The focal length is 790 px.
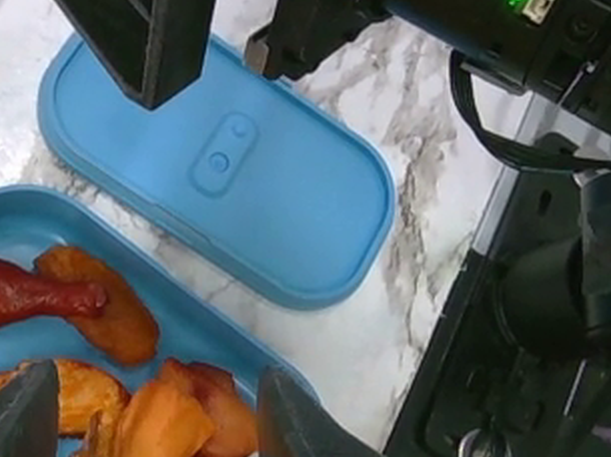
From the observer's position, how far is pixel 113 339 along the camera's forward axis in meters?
0.34

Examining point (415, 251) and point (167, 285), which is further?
point (415, 251)

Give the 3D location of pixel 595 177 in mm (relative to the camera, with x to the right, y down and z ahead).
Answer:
(122, -21, 355)

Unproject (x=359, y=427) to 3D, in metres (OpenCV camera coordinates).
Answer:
(0.026, 0.100, 0.394)

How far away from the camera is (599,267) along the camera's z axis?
33.6 cm

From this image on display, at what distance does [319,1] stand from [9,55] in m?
0.24

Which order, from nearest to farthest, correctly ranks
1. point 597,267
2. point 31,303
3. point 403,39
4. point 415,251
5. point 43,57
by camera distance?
1. point 31,303
2. point 597,267
3. point 43,57
4. point 415,251
5. point 403,39

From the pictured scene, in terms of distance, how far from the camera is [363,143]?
1.378 feet

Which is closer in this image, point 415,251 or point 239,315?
point 239,315

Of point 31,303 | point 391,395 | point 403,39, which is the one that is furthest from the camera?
point 403,39

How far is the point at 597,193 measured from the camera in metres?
0.35

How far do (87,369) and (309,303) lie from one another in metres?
0.12

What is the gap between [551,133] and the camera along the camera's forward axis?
484 millimetres

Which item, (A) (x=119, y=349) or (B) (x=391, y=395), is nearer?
(A) (x=119, y=349)

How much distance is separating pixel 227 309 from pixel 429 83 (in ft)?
0.59

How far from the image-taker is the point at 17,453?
0.10m

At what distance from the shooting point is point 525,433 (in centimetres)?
42.1

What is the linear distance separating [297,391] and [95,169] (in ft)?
0.86

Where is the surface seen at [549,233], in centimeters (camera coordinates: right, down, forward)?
(13.4, 0.4, 45.9)

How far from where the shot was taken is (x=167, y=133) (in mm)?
384

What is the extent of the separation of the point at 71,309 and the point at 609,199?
0.744ft

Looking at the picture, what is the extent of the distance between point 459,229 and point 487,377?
81 millimetres

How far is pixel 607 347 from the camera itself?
0.35m
